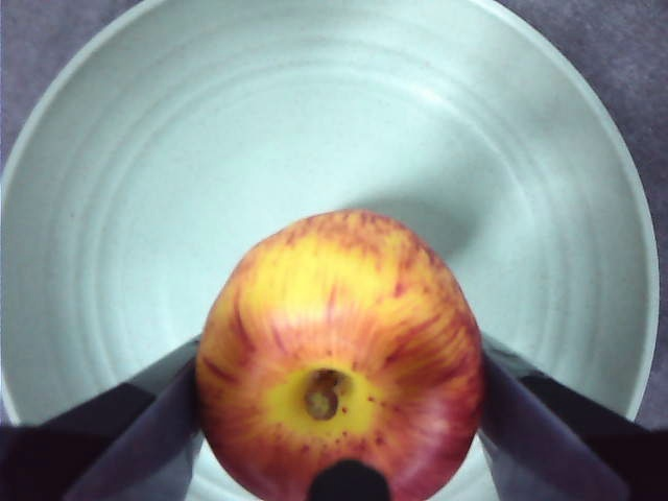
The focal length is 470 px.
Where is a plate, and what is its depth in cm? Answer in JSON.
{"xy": [210, 122], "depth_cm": 16.2}
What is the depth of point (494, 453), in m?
0.110
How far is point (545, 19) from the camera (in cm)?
15.5
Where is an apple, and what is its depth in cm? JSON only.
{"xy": [339, 352], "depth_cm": 8.8}
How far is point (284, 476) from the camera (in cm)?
9.3
